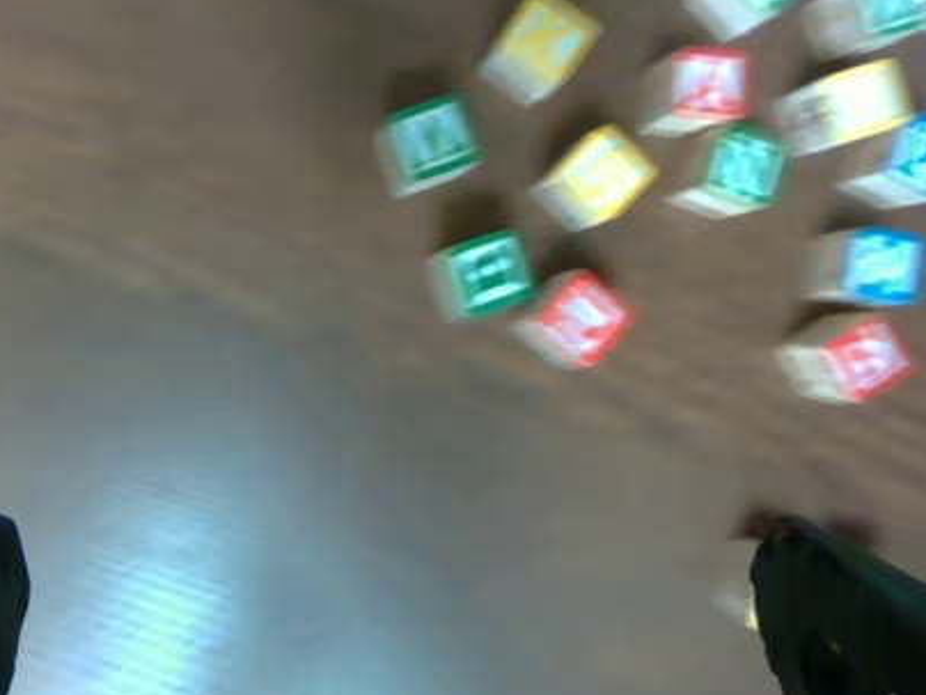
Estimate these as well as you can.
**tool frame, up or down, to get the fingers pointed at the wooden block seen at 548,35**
In the gripper's frame, the vertical direction toward the wooden block seen at 548,35 is up.

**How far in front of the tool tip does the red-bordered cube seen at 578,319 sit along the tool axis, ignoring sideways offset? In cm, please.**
That'd be 20.4cm.

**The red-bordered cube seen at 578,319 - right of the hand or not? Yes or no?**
yes

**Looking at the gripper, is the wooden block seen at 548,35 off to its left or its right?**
Right!

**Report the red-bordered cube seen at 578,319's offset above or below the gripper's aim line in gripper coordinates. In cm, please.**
The TCP, moving up or down in the end effector's frame to center on the red-bordered cube seen at 578,319, needs to go 7.3cm down.

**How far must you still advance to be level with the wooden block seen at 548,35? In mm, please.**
258mm.

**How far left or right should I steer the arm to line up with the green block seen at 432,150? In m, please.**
0.020m to the right to line up with the green block seen at 432,150.

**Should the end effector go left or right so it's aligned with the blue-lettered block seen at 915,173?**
Confirmed: right.

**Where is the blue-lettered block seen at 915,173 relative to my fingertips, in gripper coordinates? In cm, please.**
In gripper coordinates, the offset from the fingertips to the blue-lettered block seen at 915,173 is 23.4cm to the right, 2.2cm down and 24.5cm forward.

